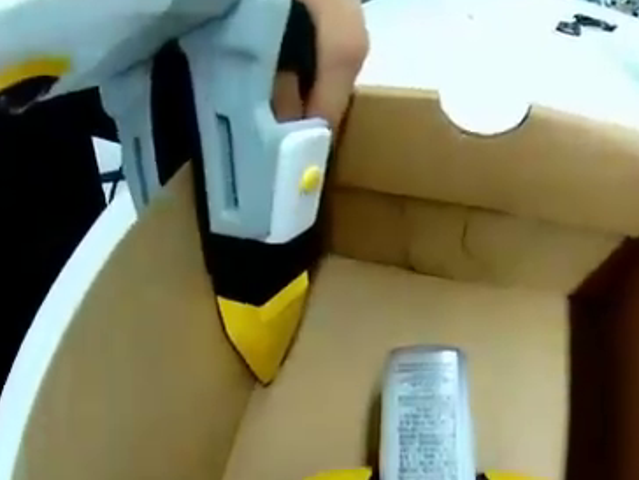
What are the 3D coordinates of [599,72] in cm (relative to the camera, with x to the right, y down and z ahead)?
(33.8, -24.4, 34.8)

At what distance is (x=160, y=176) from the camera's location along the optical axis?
11.5cm

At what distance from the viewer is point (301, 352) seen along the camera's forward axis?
0.156m

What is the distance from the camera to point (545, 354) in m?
0.129

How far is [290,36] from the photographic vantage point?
0.271 ft

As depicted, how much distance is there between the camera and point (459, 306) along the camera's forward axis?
0.508 ft

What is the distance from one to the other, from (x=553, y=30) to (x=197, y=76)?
2.218 feet

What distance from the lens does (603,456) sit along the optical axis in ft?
0.301

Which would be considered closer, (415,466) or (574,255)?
(415,466)

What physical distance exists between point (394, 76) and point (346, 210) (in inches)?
10.12

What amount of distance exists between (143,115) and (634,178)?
164 millimetres

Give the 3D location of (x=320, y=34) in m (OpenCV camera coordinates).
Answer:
(-0.003, -0.055, 0.088)

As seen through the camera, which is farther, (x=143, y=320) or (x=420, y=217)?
(x=420, y=217)

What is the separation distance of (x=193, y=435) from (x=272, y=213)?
81 millimetres

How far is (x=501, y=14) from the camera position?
565mm

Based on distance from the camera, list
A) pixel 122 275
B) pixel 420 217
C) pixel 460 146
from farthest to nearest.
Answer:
pixel 420 217 → pixel 460 146 → pixel 122 275

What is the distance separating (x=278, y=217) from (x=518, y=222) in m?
0.089

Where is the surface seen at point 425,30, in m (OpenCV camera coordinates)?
(0.135, -0.323, 0.482)

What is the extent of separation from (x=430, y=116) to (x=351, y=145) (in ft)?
0.100

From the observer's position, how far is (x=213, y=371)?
0.409 feet

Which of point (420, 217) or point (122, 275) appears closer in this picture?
point (122, 275)

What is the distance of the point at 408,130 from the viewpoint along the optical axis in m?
0.118

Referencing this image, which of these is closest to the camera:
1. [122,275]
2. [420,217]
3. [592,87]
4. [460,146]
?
[122,275]
